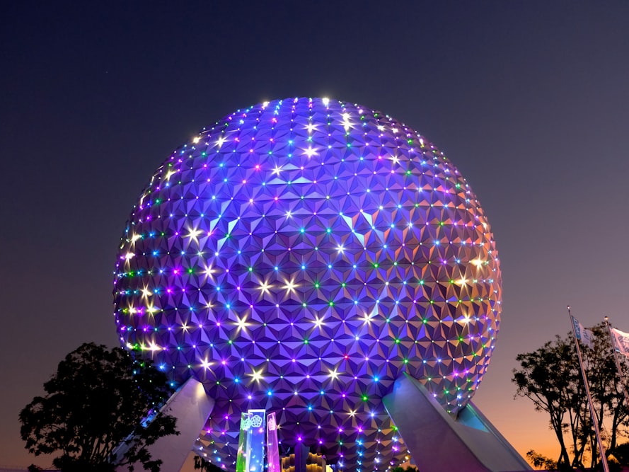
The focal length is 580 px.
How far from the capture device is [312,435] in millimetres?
23503

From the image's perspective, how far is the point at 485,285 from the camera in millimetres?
25725

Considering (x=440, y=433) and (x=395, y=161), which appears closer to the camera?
(x=440, y=433)

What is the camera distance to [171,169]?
27.1m

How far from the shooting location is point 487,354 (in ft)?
88.0

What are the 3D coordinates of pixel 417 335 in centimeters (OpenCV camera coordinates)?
(409, 396, 2318)

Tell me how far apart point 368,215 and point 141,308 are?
1045 centimetres

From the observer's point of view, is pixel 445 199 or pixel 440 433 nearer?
pixel 440 433

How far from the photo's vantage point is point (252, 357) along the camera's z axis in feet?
74.0

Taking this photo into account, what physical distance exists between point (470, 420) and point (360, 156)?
44.4ft

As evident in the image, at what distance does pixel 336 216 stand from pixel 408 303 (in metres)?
4.45

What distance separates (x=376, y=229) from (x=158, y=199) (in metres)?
9.96

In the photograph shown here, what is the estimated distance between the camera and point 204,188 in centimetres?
2448

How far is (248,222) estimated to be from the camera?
75.7 ft

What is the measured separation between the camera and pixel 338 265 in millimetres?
22506

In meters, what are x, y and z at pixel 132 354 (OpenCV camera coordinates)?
(-7.98, 5.18, 25.40)

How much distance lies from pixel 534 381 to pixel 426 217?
16.1 metres

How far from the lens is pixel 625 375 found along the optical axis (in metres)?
32.2

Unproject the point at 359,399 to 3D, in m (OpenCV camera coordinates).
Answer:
(1.78, 6.42, 22.93)

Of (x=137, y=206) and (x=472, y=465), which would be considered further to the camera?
(x=137, y=206)

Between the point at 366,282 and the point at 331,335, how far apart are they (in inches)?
95.6
